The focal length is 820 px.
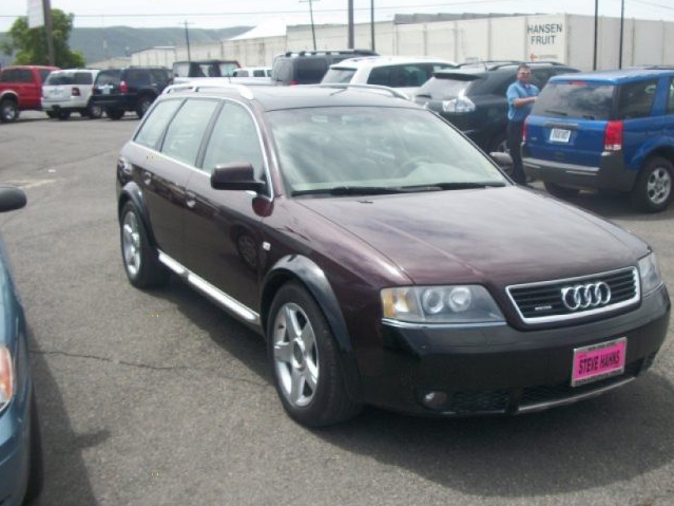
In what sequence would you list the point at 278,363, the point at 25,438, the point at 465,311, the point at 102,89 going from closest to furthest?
the point at 25,438, the point at 465,311, the point at 278,363, the point at 102,89

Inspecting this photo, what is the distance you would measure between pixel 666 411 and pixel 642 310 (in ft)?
2.14

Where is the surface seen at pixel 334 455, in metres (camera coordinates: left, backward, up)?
(0.01, -3.75, -0.92)

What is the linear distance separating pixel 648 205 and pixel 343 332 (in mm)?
6960

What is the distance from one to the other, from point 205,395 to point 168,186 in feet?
5.92

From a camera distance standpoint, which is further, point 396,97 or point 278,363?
point 396,97

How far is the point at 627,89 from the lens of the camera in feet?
30.9

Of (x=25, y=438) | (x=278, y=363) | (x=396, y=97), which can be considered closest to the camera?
(x=25, y=438)

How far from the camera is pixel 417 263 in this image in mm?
3615

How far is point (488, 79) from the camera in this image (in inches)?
490

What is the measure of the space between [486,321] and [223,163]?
2.32 meters

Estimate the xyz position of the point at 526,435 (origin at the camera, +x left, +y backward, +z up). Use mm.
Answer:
(-903, -3895, -868)

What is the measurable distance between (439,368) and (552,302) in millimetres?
596

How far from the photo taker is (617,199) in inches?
423

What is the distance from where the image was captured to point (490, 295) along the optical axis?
139 inches

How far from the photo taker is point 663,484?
343 centimetres

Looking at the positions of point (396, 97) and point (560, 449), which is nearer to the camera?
point (560, 449)

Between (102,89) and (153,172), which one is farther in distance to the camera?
(102,89)

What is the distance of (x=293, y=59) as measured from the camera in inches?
741

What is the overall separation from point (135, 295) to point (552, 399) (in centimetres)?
385

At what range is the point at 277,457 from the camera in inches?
147

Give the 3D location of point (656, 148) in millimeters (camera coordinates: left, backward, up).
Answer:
(-3725, -9541, 1217)

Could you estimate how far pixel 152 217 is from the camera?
6.11 m
